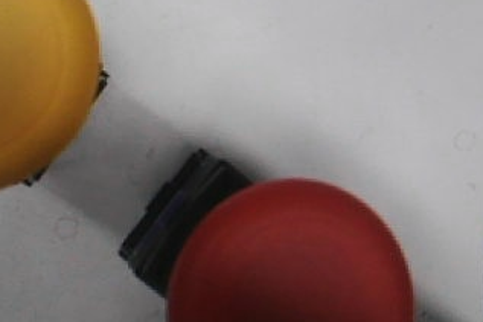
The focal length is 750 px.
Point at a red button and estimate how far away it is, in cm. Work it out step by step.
Location: (290, 304)
Edge pixels: (168, 310), (412, 310)
Span in the image = 412 − 168 = 244 px
True span ≈ 3.8 cm
Depth = focal length × true span ÷ span in the image = 750 × 3.8 ÷ 244 = 11.7 cm
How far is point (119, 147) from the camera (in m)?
0.183
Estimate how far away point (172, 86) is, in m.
0.186
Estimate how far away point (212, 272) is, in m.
0.111
